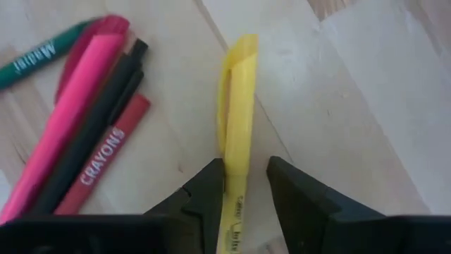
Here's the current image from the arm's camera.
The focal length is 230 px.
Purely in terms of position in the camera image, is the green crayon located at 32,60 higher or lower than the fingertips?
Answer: Higher
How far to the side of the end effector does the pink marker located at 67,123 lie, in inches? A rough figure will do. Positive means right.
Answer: -3
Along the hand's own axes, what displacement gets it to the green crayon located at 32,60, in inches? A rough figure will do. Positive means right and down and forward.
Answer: (-4, -2, 1)
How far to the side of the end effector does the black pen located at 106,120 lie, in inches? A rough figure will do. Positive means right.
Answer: -3
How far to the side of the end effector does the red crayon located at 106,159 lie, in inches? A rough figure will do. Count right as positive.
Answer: -3
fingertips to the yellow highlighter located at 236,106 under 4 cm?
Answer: Yes
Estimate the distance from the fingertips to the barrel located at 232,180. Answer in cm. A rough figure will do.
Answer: 1
